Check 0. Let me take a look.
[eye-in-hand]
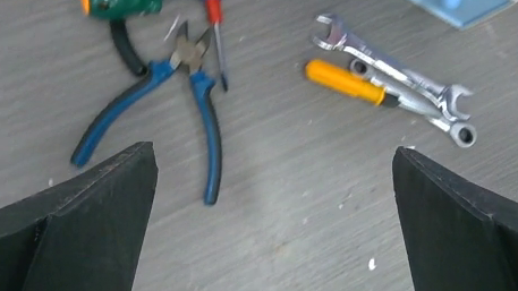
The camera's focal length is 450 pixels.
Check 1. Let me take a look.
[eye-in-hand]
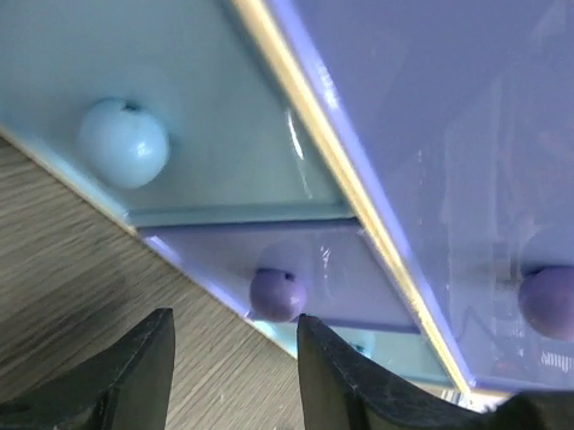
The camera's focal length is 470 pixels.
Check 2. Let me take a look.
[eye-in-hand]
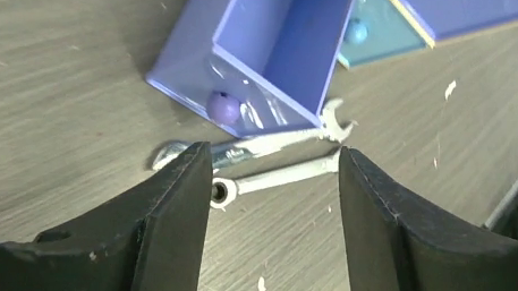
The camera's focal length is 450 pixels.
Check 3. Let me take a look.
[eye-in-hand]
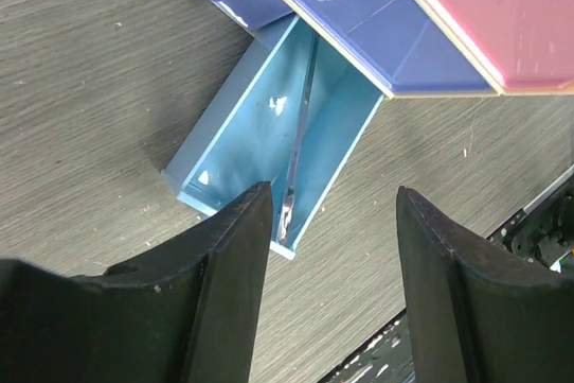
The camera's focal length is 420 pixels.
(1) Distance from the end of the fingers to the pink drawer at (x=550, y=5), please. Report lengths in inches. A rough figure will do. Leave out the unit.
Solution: 4
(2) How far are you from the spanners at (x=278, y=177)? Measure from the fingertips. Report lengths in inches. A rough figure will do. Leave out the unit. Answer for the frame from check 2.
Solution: 6
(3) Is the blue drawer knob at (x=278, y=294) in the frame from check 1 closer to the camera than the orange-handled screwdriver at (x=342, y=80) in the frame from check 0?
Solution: Yep
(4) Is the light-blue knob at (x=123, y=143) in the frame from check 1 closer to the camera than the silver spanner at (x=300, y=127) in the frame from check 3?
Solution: Yep
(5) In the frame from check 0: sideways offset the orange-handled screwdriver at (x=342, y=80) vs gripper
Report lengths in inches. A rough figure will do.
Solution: 2 right
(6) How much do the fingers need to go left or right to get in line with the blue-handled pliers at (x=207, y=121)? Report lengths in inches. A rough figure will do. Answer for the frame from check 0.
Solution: 2 left
